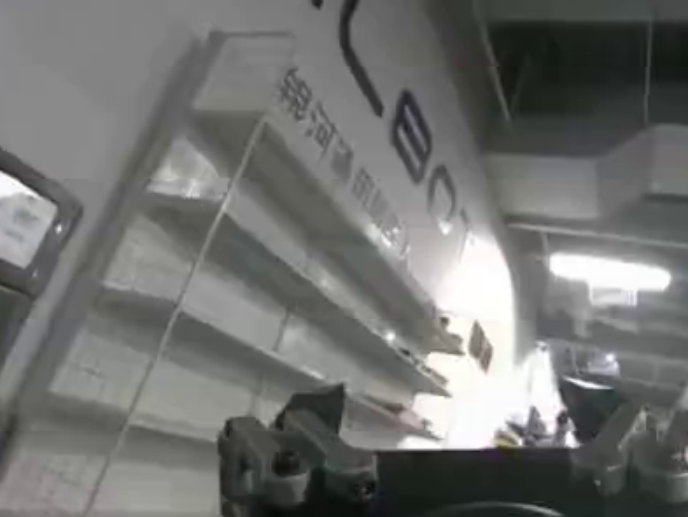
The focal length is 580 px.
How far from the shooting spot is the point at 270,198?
2466 mm

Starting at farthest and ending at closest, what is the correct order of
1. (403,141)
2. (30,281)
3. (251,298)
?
(403,141)
(251,298)
(30,281)

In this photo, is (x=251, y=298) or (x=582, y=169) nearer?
(x=251, y=298)

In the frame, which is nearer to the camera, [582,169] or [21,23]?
[21,23]

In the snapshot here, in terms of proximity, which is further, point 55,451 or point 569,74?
point 569,74

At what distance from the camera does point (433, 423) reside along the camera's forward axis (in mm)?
4858

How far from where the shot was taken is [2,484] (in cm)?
156.6

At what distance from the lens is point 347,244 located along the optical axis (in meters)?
2.768

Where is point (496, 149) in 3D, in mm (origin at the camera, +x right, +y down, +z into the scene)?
(1321, -939, 4895)

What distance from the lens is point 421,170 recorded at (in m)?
3.924

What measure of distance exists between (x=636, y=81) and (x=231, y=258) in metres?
4.030

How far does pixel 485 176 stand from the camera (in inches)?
205.28

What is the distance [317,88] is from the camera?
272.2 centimetres

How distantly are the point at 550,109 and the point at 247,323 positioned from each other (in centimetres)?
355.7

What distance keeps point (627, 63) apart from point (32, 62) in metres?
4.447

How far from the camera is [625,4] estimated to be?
3550 millimetres

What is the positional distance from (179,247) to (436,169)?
99.77 inches

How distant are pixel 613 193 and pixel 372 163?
2.757 metres

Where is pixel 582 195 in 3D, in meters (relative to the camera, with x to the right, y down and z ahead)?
(2.123, -0.564, 4.931)

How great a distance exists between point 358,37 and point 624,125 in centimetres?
269.1

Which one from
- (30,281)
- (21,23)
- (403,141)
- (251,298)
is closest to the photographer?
(30,281)

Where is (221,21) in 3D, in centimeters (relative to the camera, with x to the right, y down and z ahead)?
(-42.8, -84.3, 215.5)

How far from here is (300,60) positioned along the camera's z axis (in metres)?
2.587
